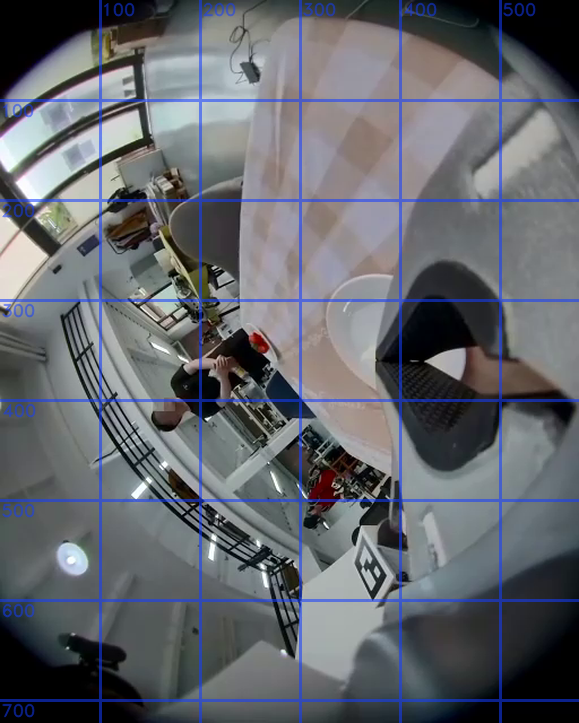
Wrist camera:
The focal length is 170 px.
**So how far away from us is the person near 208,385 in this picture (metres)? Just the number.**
1.23

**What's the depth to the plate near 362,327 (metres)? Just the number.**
0.18

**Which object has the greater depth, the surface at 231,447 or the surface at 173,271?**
surface at 231,447

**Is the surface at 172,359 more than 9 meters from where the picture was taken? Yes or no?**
No

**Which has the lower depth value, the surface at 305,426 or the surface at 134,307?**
surface at 305,426

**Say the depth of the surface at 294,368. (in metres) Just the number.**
0.47

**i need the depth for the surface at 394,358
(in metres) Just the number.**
0.09

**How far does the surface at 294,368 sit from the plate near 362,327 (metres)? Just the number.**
0.30

